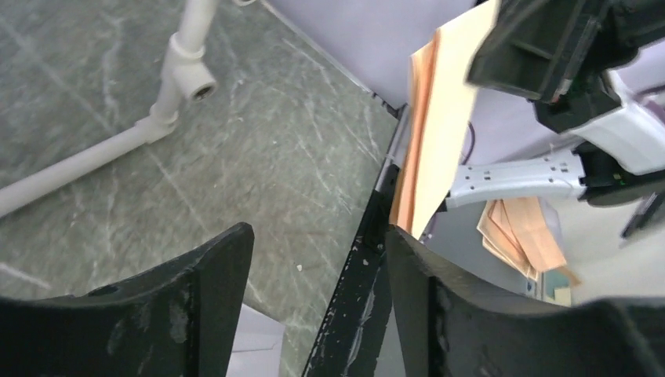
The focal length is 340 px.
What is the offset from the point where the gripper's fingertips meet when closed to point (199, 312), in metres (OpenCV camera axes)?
(-0.031, 0.017, -0.054)

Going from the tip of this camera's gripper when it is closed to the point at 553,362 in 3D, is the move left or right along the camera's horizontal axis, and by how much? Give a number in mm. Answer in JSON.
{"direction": "right", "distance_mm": 36}

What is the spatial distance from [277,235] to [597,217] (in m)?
1.185

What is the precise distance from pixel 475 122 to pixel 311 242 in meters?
0.500

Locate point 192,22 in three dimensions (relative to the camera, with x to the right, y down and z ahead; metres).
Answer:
(-0.132, -0.159, 0.318)

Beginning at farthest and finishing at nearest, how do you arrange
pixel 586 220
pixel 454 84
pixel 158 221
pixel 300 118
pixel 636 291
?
pixel 636 291
pixel 586 220
pixel 300 118
pixel 158 221
pixel 454 84

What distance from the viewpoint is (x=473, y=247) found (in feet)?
2.585

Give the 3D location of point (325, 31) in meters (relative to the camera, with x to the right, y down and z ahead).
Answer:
(-0.015, -0.352, 0.746)

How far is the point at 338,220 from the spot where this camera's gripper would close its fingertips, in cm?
46.4

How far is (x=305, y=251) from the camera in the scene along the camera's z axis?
557mm

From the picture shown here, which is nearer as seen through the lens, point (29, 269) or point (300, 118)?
point (29, 269)

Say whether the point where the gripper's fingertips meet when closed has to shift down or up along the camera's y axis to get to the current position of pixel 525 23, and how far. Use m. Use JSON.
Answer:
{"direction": "up", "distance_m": 0.101}

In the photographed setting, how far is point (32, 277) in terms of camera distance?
36.9cm

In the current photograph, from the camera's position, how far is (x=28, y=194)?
1.230ft

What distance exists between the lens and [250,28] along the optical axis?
647 mm

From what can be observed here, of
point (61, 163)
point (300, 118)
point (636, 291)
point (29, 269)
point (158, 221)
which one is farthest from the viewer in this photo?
point (636, 291)

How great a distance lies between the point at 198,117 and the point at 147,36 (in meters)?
0.151

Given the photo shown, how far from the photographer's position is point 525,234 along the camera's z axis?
0.852 m

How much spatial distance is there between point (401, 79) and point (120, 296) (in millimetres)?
782

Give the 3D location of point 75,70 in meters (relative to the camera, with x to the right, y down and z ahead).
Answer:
(-0.351, -0.165, 0.459)

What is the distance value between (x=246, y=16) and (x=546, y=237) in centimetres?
87.5

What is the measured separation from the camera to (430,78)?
0.424 feet

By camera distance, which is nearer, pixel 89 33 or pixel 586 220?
pixel 89 33

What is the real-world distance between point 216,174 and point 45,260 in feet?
0.748

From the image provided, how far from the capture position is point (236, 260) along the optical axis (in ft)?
0.433

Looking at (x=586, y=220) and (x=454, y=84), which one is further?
(x=586, y=220)

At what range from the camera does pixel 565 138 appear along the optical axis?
0.743 metres
